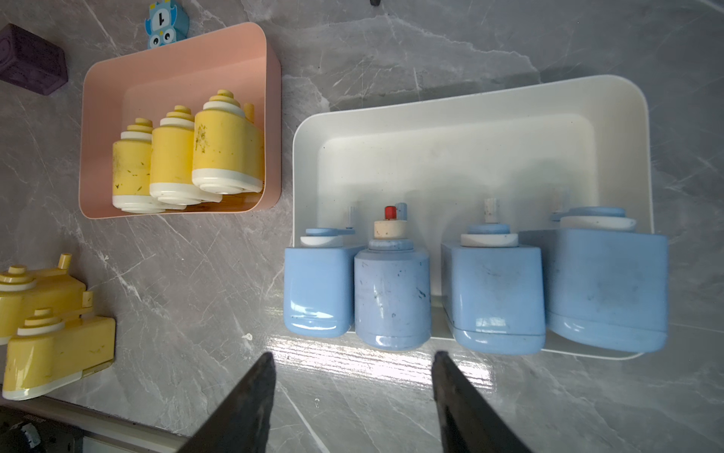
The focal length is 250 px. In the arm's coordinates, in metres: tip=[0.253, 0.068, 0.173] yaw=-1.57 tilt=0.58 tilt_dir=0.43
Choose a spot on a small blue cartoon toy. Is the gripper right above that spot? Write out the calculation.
Small blue cartoon toy: at (167, 22)
Where the gripper would land: (385, 312)
Gap right in the picture ~ -0.293 m
Gap up in the picture ~ 0.299 m
Picture right, in the arm's axes = (cos(yaw), sin(yaw)) = (cos(-1.57), sin(-1.57)) = (0.001, -1.000)
Picture up, in the arm's axes = (-sin(yaw), cos(yaw)) = (1.000, 0.001)
Move = gap right * picture right + gap up * picture up = -0.293 * (0.001, -1.000) + 0.299 * (1.000, 0.001) = (0.299, 0.293) m
Target = tip + move = (0.253, 0.068) + (0.299, 0.293) = (0.552, 0.361) m
Length of the move = sqrt(0.299**2 + 0.293**2) = 0.419 m
Lined up (within 0.02 m)? 0.419 >= 0.02, so no
